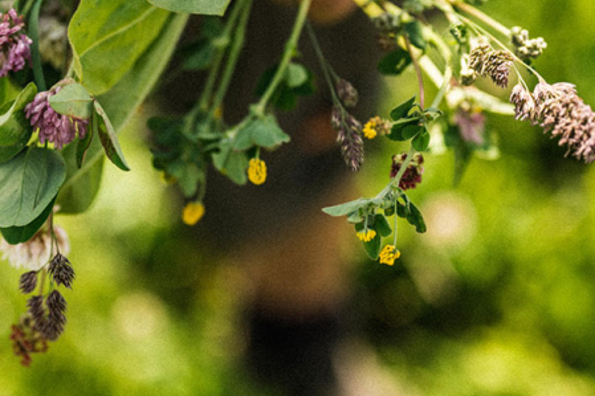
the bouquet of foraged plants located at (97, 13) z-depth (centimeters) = 47
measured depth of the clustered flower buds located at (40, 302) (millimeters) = 462
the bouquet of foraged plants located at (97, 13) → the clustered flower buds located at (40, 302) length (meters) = 0.11
